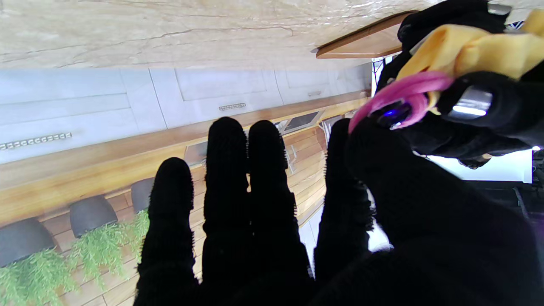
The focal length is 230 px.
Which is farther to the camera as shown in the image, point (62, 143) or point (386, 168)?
point (62, 143)

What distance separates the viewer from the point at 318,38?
43.1 centimetres

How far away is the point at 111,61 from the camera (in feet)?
1.120

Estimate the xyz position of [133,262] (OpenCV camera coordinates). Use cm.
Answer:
(-23.2, 18.5, 38.8)

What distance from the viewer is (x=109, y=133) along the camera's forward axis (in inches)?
15.27

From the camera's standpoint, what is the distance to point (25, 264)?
1.012ft

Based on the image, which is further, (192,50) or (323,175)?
(323,175)

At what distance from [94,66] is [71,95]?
57mm

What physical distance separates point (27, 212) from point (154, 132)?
0.206 metres

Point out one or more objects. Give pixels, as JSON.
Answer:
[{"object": "pink band", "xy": [397, 92]}]

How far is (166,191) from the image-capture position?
10.9 cm

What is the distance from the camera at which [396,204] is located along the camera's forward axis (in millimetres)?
63

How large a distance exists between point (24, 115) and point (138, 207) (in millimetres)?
203

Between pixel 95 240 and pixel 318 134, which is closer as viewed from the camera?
pixel 95 240

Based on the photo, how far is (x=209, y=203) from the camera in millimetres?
106

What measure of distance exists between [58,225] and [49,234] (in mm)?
16

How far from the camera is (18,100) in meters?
0.309

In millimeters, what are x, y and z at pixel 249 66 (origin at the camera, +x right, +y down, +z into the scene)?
(-54, -207, 562)
